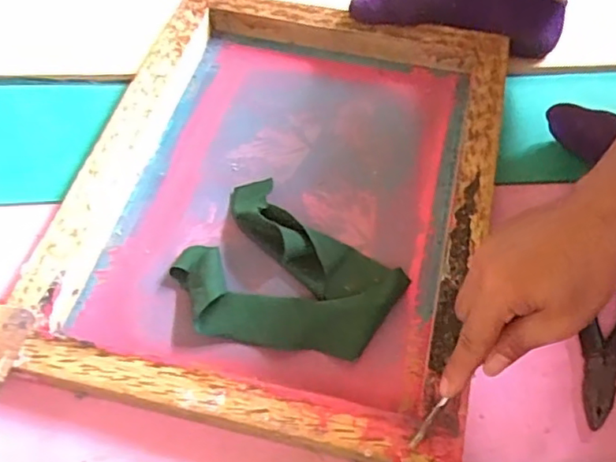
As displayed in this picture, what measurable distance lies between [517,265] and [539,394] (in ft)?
0.48

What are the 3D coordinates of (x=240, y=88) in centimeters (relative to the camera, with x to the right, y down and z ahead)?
(-7.3, -15.5, 65.1)

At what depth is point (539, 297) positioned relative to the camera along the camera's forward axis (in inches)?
14.38

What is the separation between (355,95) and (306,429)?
1.192 feet

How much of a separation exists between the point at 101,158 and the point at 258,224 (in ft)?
0.54

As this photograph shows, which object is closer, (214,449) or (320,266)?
(214,449)

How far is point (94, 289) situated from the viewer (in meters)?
0.53

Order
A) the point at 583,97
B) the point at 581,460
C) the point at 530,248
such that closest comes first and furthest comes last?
the point at 530,248 → the point at 581,460 → the point at 583,97

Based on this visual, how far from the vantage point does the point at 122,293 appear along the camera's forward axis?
0.52m

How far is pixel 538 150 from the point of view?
0.59 metres

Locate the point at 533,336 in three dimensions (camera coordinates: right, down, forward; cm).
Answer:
(14.7, 6.9, 37.4)

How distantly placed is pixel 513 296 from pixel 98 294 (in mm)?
350

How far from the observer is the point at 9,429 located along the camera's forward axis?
462 mm

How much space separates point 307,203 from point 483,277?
0.23m

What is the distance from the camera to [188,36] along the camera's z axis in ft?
2.11

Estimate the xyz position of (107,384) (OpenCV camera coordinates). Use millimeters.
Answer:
(-150, 115, 449)

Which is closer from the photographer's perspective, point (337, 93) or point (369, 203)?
point (369, 203)

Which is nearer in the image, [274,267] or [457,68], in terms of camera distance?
[274,267]

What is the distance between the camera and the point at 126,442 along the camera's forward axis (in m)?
0.45

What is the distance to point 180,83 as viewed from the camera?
24.79 inches

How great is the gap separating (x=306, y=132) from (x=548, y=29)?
28.6 cm

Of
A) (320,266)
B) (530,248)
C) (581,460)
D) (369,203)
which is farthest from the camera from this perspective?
(369,203)

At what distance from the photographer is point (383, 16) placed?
2.088 ft
